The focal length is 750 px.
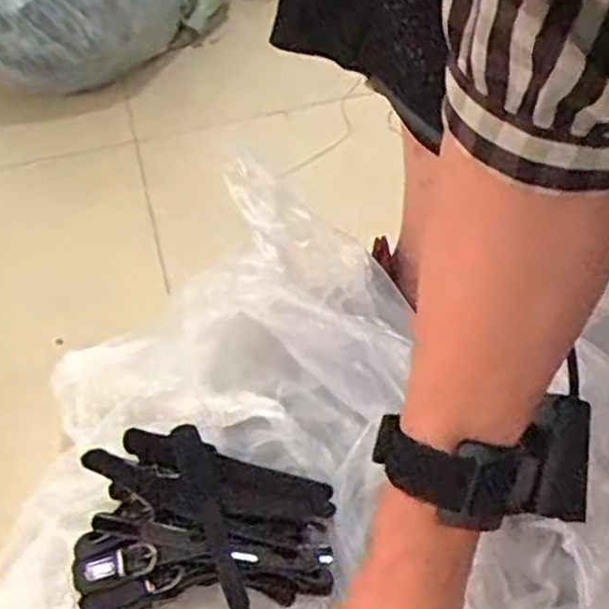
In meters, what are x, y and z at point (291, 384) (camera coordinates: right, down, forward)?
(-0.007, 0.050, 0.465)

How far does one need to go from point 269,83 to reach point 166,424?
0.446m

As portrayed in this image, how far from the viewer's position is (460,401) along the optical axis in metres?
0.285

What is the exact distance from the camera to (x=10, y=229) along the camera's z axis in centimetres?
74.1

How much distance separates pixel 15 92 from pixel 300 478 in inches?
23.85

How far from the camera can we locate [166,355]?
0.492 metres

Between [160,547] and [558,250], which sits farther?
[160,547]

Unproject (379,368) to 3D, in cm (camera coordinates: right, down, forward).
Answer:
(4.0, 3.4, 38.9)

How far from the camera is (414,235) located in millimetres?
469

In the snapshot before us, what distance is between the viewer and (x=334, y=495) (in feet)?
1.463

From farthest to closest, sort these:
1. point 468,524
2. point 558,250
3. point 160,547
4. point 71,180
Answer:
point 71,180 > point 160,547 > point 468,524 > point 558,250

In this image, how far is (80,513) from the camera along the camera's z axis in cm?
48.9

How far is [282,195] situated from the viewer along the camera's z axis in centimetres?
43.5

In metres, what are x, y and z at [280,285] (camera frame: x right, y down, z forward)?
(-0.013, -0.010, 0.427)

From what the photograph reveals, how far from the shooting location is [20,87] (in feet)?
2.777

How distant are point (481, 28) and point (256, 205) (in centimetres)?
22.7

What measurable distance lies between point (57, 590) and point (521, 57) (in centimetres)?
39.8

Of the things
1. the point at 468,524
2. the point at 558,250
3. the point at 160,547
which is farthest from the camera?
the point at 160,547

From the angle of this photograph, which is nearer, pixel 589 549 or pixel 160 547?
pixel 589 549

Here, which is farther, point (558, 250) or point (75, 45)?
point (75, 45)

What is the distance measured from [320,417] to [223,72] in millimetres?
492

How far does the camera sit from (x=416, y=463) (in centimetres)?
29.5

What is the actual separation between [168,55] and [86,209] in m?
0.207
